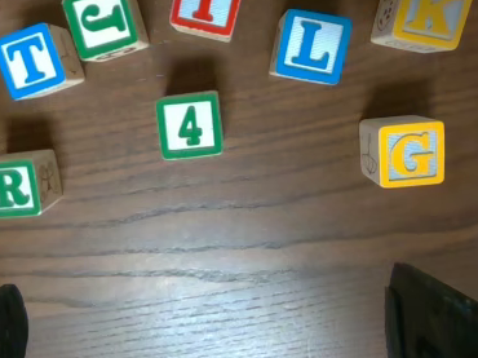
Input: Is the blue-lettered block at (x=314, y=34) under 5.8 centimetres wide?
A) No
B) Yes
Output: B)
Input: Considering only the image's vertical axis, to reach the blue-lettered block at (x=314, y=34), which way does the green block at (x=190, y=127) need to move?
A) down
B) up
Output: B)
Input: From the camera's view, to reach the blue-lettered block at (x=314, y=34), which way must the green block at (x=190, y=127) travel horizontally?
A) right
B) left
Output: A)
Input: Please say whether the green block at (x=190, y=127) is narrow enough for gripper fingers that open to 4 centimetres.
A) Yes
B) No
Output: A)
